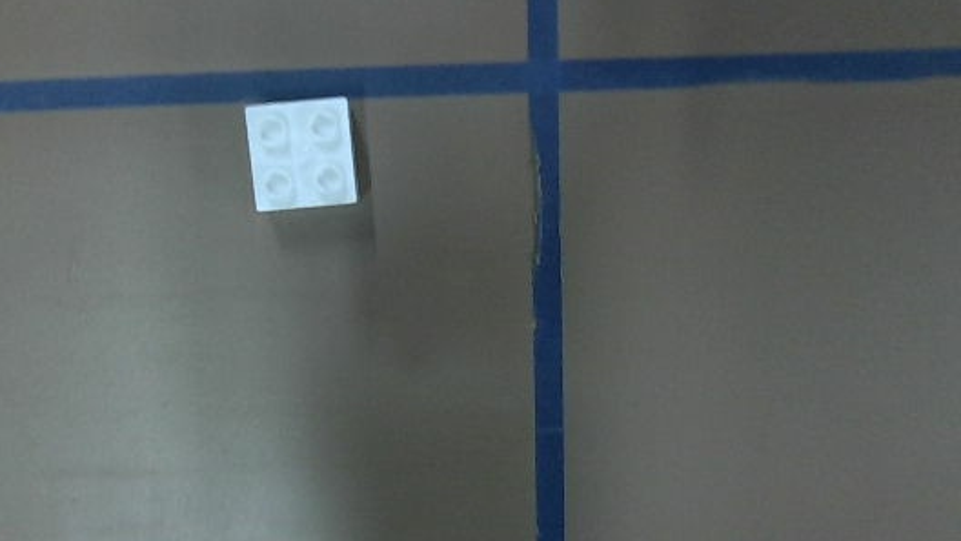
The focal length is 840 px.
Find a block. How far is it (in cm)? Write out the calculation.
Pixel: (299, 139)
Opposite edges: (295, 101), (307, 206)
Size in pixels = √((307 - 295)² + (206 - 101)²) = 106 px
Real size ≈ 3.2 cm
Depth = focal length × real size / size in pixels = 840 × 3.2 / 106 = 25.4 cm
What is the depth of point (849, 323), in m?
0.285
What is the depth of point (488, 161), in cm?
27.9
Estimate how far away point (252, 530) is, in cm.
29.9
